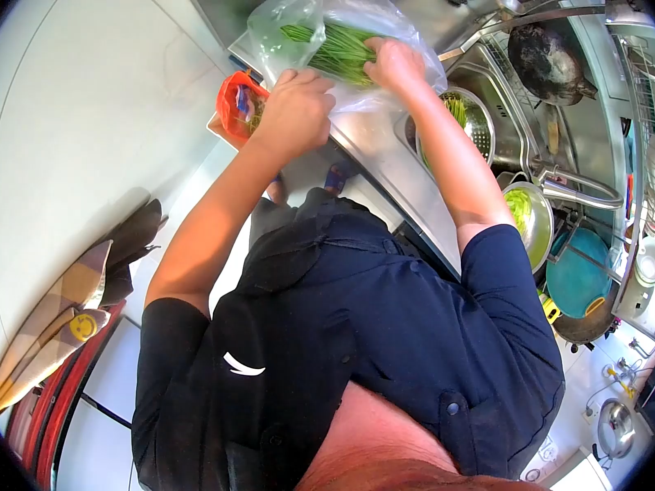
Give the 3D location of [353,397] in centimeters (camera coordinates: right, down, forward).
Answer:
(2.0, 11.9, 17.0)

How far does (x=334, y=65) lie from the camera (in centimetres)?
38.5

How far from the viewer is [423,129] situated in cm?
32.1

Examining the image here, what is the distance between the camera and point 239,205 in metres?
0.30

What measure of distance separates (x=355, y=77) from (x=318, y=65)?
0.246 ft

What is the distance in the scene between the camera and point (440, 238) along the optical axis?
63.0cm

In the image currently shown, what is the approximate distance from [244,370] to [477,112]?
35.71 inches

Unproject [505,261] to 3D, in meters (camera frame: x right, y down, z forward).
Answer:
(0.212, 0.022, 0.245)

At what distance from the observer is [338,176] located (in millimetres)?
1265

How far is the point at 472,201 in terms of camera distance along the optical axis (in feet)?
0.96

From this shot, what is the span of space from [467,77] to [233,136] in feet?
2.36

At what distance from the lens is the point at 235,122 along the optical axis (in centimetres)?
57.3

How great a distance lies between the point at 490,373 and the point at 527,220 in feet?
2.91

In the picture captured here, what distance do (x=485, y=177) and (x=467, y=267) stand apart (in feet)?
0.41

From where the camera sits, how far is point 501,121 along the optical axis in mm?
624

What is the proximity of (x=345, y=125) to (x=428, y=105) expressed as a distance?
228 millimetres

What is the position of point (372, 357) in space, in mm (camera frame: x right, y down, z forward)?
(36, 92, 189)

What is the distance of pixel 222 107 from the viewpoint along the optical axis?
50.0cm
